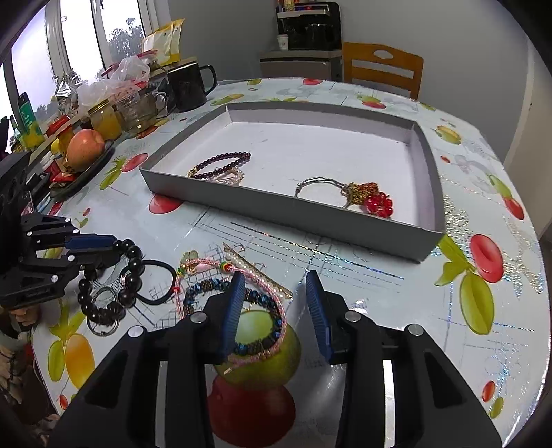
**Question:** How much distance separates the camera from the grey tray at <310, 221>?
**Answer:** 0.148 m.

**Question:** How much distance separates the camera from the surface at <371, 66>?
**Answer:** 0.758 m.

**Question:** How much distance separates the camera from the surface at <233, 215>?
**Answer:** 0.186 m.

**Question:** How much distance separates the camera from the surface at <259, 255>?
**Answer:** 0.156 m.

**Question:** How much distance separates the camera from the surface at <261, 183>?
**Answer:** 0.207 m.

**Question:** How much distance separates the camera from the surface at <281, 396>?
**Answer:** 0.091 m.

